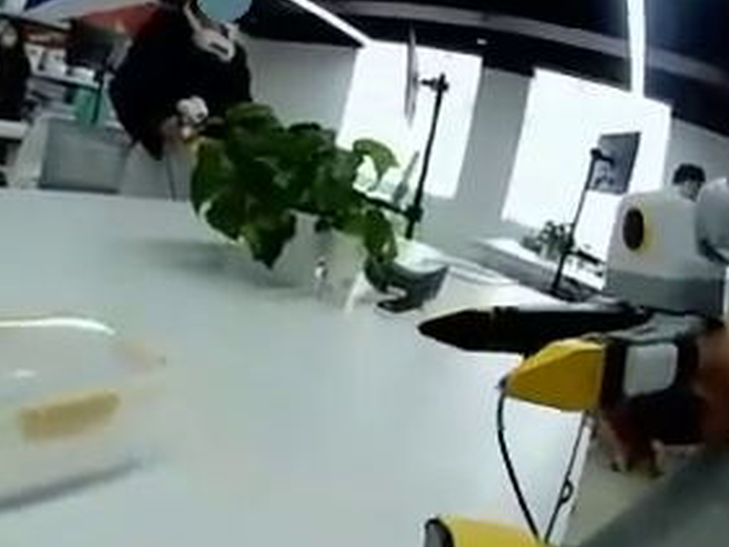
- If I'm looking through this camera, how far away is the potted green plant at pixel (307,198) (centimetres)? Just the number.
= 86.2
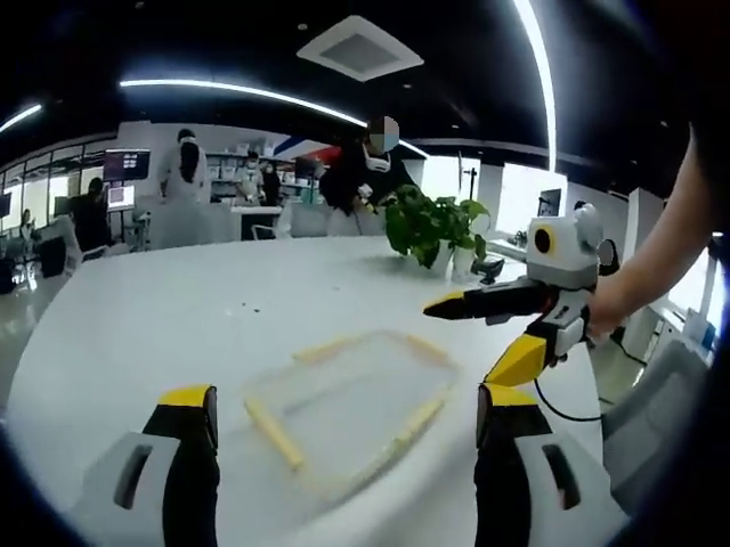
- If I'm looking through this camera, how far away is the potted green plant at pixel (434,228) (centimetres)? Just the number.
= 67.4
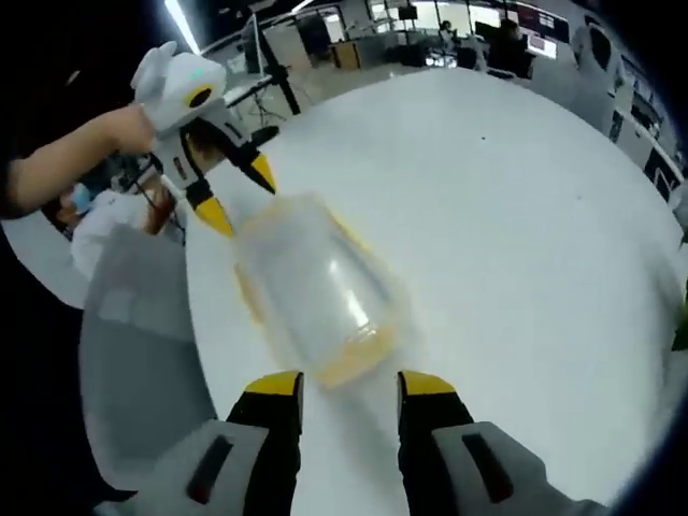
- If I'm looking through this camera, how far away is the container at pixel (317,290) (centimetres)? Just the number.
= 25.5
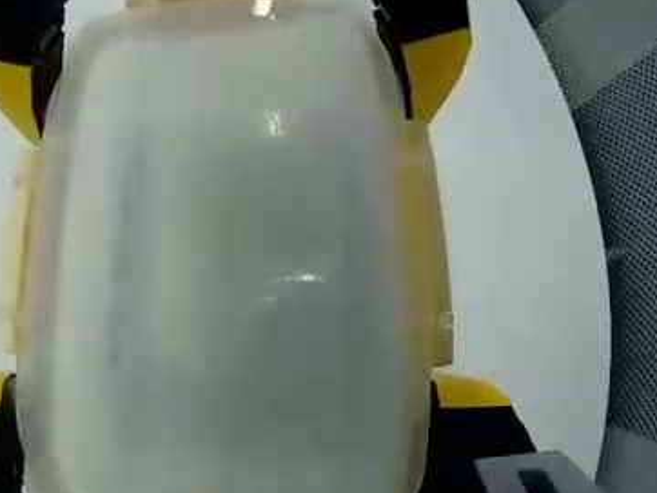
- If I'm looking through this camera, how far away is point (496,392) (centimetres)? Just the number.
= 10.1
